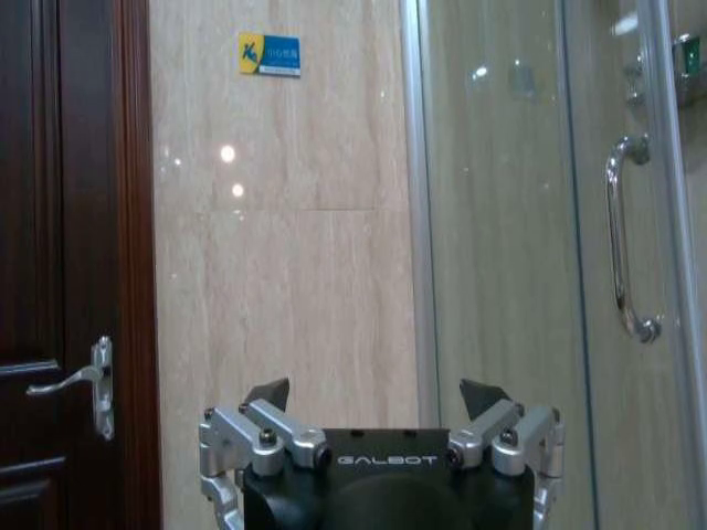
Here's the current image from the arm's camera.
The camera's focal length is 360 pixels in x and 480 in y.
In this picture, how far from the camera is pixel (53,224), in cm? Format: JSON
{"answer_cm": 71.2}
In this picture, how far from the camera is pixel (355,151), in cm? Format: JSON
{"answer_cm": 78.2}
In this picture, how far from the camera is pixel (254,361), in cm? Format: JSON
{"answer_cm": 70.4}
